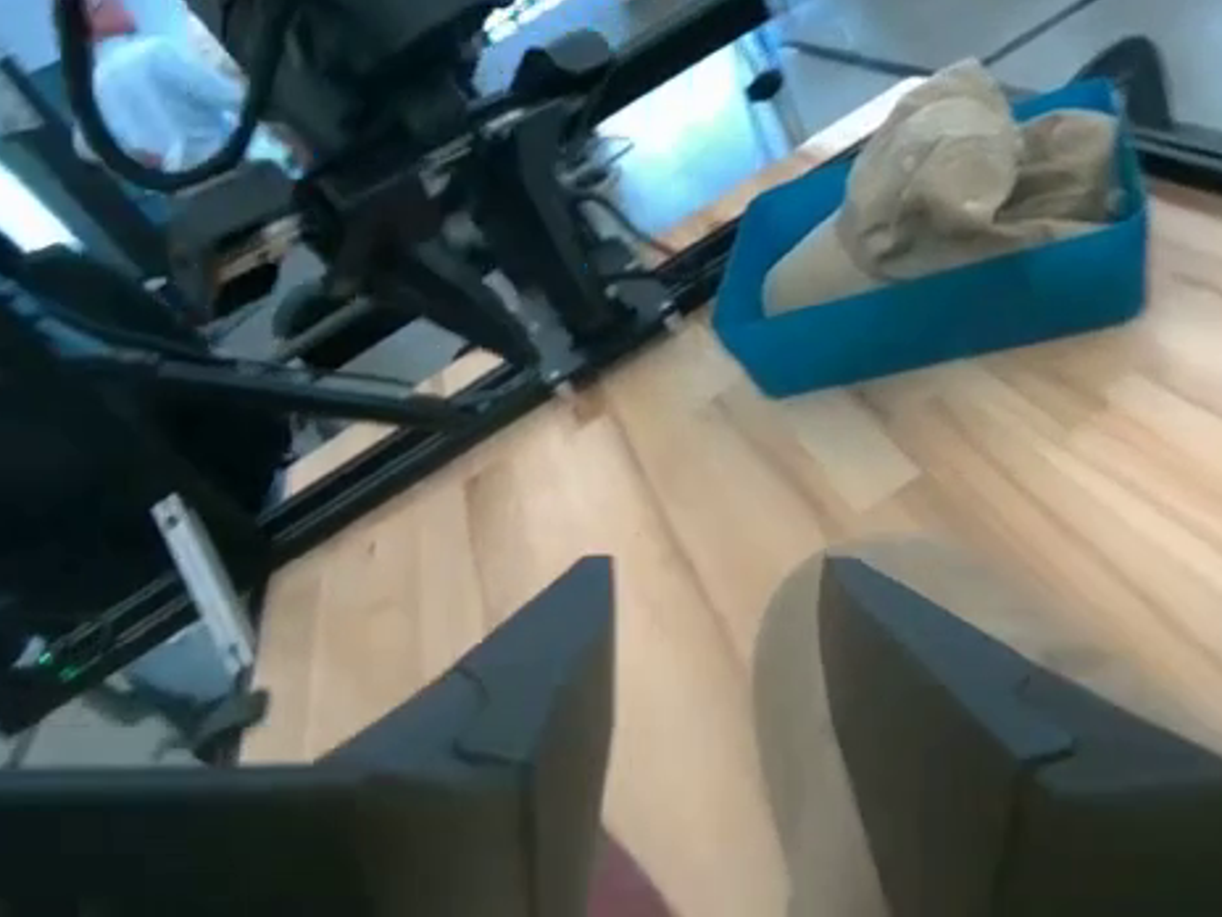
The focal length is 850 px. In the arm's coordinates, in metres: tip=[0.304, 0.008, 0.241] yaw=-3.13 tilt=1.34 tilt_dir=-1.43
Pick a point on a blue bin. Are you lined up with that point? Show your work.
Blue bin: at (941, 301)
Going straight down, the gripper lands: below the picture
Gap right in the picture ≈ 0.075 m
Gap up in the picture ≈ 0.370 m
Picture right, in the arm's axes = (cos(yaw), sin(yaw)) = (cos(-3.13), sin(-3.13)) = (-1.000, -0.012)
Picture up, in the arm's axes = (-sin(yaw), cos(yaw)) = (0.012, -1.000)
Move = gap right · picture right + gap up · picture up = 0.075 · (-1.000, -0.012) + 0.370 · (0.012, -1.000) = (-0.071, -0.371) m
Target = tip + move = (0.304, 0.008) + (-0.071, -0.371) = (0.233, -0.363) m
Distance to move = √((-0.071)² + (-0.371)²) = 0.378 m
Lined up (within 0.02 m)? 0.378 ≥ 0.02, so no
